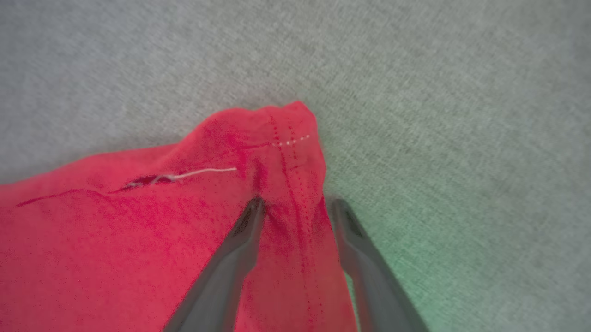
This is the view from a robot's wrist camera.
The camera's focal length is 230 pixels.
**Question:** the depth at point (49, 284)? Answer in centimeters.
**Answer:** 9.9 cm.

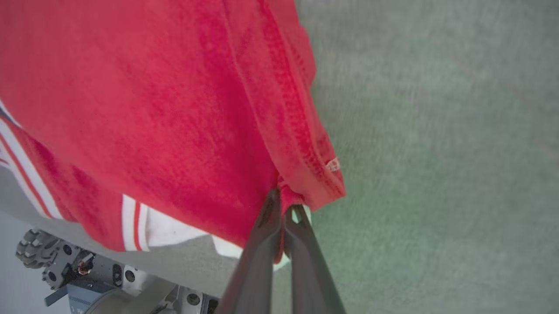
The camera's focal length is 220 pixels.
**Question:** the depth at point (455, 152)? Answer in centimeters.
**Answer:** 9.5 cm.

